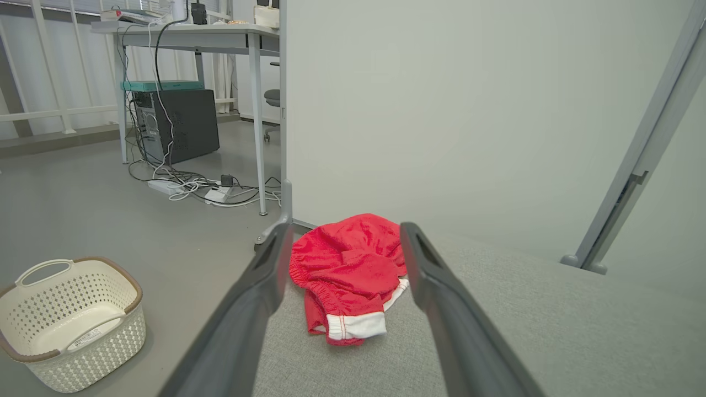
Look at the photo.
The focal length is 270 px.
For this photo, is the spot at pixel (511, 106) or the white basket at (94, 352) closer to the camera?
The white basket at (94, 352).
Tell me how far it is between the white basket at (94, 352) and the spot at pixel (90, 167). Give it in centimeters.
176.0 centimeters.
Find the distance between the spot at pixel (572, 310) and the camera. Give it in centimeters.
33.9 centimeters.
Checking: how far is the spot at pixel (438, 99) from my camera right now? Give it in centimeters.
72.9 centimeters.
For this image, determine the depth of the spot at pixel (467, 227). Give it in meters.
0.830 meters.
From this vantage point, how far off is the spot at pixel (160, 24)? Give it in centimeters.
116.8 centimeters.
